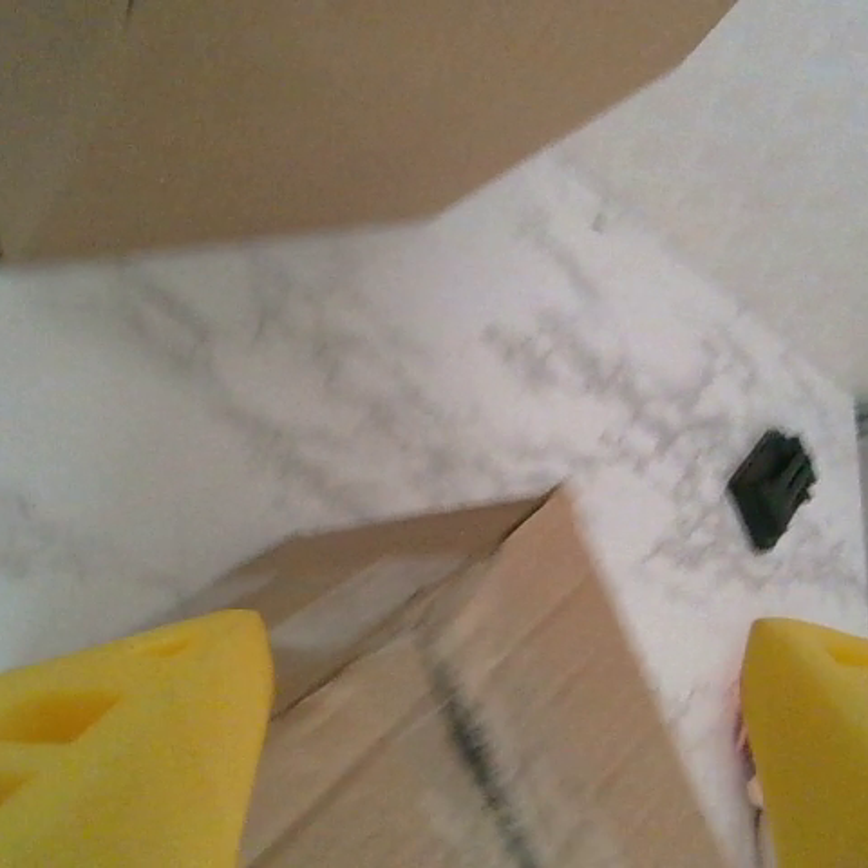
How far must you still advance to be level with the taped box @ (469, 722)?
Answer:
4.5 cm
Lateral offset, tool tip to the taped box @ (469, 722)?
Answer:
left: 0.9 cm
